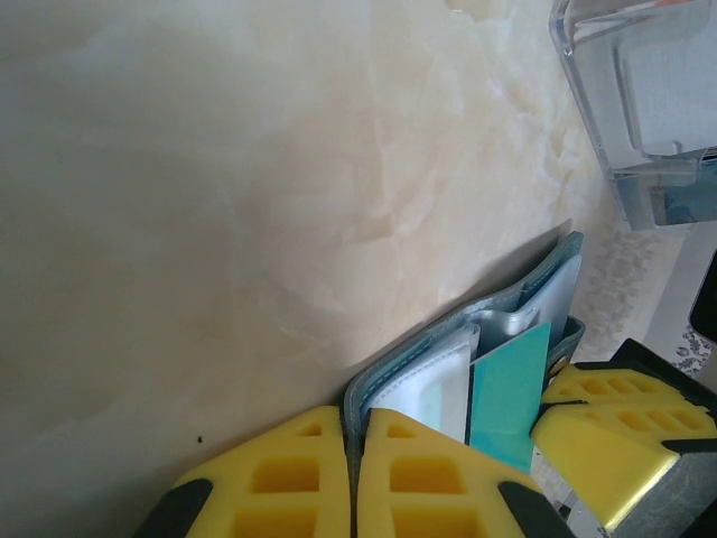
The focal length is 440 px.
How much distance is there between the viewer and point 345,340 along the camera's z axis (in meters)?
0.091

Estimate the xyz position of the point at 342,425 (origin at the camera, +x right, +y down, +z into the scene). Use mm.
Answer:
(-2, 29, 83)

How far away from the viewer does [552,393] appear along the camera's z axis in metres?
0.161

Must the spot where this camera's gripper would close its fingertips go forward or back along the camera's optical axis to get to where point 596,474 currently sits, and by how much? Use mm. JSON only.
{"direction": "forward", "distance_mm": 50}

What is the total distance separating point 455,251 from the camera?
0.369ft

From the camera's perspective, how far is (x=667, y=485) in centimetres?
13.8

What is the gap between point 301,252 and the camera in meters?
0.073

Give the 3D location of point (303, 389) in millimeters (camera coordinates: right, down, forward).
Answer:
(-9, 23, 86)

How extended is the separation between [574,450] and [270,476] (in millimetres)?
120

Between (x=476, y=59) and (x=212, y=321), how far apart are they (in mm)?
74

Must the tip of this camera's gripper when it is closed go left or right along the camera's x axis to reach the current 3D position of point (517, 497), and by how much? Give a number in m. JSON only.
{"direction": "right", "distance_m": 0.022}

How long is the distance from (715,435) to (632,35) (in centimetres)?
12.9

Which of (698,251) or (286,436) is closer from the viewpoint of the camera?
(286,436)

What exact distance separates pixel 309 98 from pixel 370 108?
0.014m

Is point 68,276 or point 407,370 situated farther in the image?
point 407,370

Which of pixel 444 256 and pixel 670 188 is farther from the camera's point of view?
pixel 670 188

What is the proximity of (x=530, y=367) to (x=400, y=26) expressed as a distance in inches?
4.37

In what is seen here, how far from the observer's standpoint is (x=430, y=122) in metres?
0.087

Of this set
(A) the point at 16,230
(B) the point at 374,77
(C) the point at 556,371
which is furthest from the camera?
(C) the point at 556,371

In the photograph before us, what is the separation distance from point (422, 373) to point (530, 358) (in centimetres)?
5.1

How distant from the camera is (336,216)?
77 mm

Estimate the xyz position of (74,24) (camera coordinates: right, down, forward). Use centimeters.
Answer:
(-2.6, -2.4, 4.2)

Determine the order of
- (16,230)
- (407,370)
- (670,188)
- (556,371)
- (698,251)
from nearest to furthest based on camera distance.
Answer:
(16,230) < (407,370) < (556,371) < (670,188) < (698,251)

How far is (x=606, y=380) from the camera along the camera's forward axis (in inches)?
6.77

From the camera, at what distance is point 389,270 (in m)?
0.094

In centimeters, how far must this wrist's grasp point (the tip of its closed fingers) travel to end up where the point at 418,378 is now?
2.2

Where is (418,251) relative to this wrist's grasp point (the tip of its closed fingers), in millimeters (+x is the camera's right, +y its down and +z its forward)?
(14, -39, 6)
